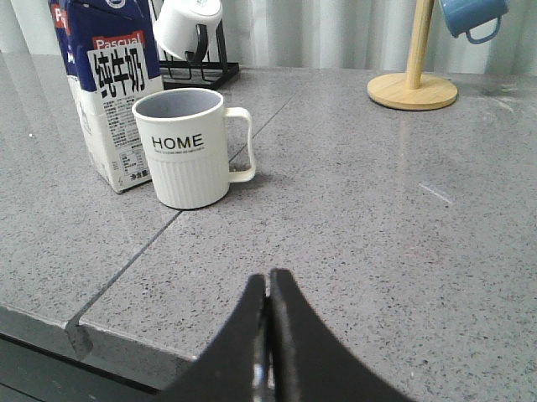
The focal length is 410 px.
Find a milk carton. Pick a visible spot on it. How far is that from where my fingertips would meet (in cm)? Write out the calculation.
Where the fingertips would meet: at (274, 303), depth ≈ 11.7 cm
Milk carton: at (105, 35), depth ≈ 36.5 cm
Forward = object depth − fingertip depth = 36.5 − 11.7 = 24.8 cm
Right of the fingertips ≈ -14.7 cm
Down from the fingertips ≈ -17.0 cm
Total distance = √(forward² + right² + down²) = √(24.8² + (-14.7)² + (-17.0)²) = 33.5 cm
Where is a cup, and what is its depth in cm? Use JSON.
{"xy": [179, 121], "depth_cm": 33.8}
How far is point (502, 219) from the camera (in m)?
0.347
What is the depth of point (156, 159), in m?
0.365
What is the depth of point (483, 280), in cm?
29.0
